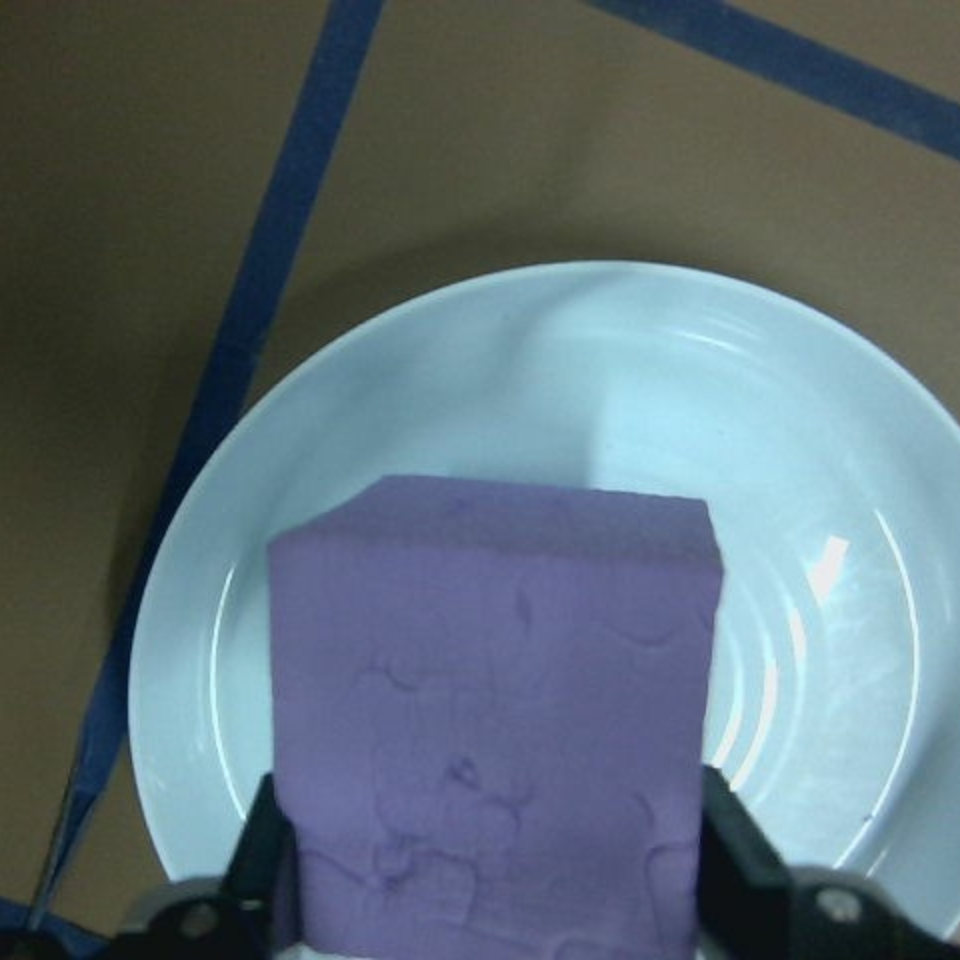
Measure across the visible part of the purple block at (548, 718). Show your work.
Actual size ≈ 6.0 cm
Edges: (273, 718), (703, 718)
Size in pixels = 703 - 273 = 430 px
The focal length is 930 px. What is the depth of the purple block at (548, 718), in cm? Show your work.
Depth = focal length · actual size / size in pixels = 930 · 6.0 / 430 = 13.0 cm
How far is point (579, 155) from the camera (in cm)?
20.3
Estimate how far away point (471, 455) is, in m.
0.214
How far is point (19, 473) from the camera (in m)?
0.218
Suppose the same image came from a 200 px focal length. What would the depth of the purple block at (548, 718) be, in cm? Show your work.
Depth = focal length · actual size / size in pixels = 200 · 6.0 / 430 = 2.8 cm
